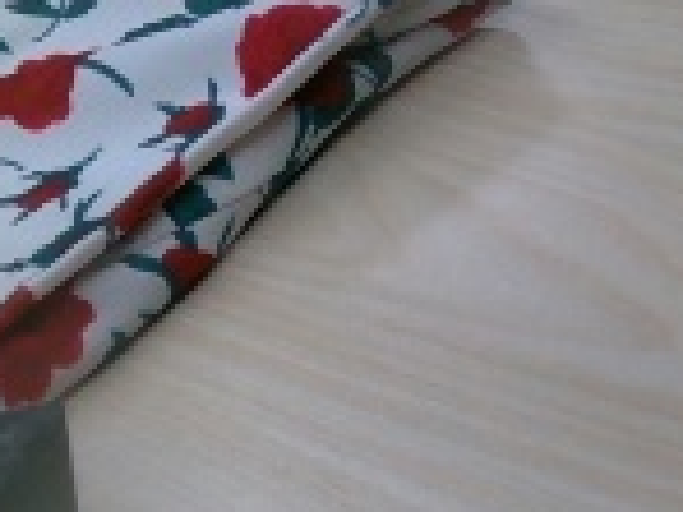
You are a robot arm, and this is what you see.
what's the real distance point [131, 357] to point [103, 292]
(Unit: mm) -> approx. 13 mm
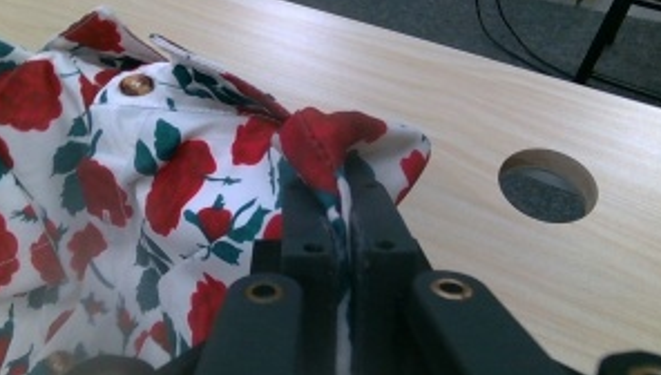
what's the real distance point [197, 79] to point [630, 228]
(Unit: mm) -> approx. 227 mm
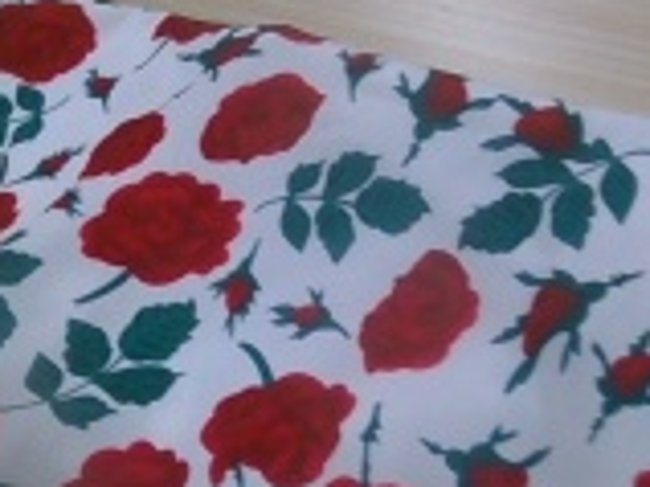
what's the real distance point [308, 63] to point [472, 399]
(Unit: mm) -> approx. 109 mm
